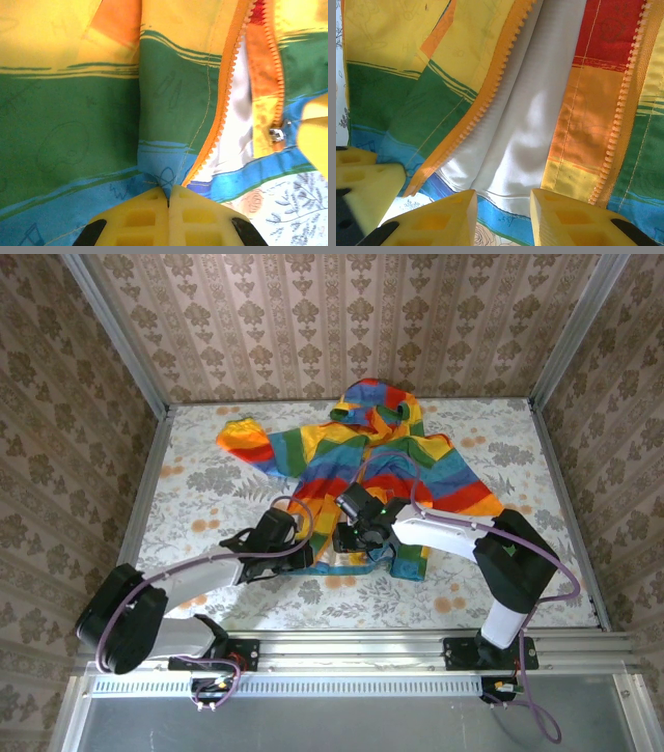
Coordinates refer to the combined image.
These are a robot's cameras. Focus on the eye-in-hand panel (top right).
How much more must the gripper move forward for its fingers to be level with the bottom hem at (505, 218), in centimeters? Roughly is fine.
3 centimeters

